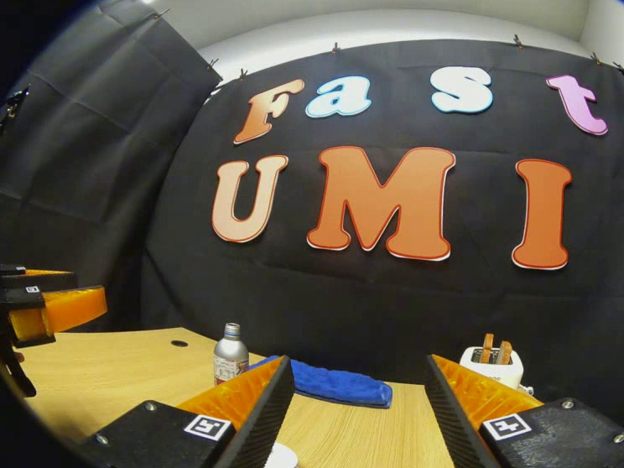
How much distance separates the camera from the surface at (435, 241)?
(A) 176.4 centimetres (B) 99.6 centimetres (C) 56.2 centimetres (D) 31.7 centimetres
(C)

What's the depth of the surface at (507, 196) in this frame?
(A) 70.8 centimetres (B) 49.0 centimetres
(B)

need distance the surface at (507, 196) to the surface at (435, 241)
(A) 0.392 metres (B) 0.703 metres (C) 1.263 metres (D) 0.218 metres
(D)

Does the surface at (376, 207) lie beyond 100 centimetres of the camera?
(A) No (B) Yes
(A)

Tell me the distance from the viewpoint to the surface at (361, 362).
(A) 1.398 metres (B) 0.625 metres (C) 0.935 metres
(B)

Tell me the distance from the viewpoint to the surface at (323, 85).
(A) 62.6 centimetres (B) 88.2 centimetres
(B)

